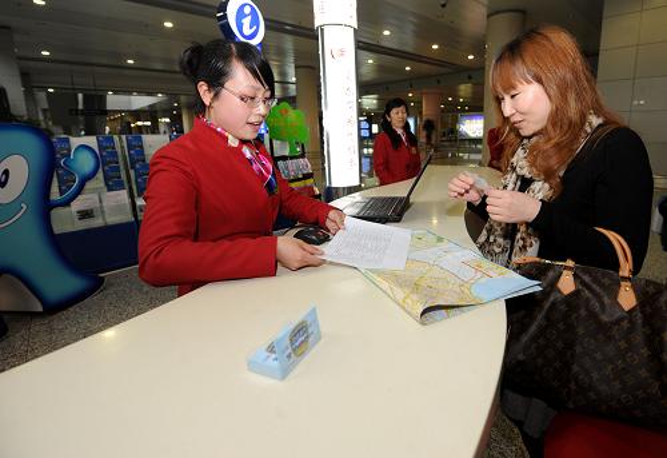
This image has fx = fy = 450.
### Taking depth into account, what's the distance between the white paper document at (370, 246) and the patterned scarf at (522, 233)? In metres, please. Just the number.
0.49

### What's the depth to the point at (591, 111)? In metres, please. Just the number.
1.27

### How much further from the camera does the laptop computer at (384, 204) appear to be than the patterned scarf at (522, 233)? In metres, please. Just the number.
0.49

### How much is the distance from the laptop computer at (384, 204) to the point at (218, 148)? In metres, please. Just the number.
0.79

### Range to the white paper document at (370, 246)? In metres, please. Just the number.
1.29

